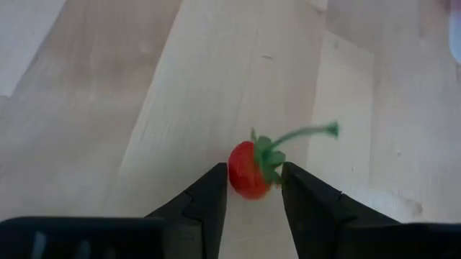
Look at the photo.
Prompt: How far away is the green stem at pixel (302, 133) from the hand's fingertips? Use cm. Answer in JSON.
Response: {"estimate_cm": 4.5}

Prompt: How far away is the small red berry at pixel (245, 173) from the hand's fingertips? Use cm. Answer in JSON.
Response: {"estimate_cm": 0.7}

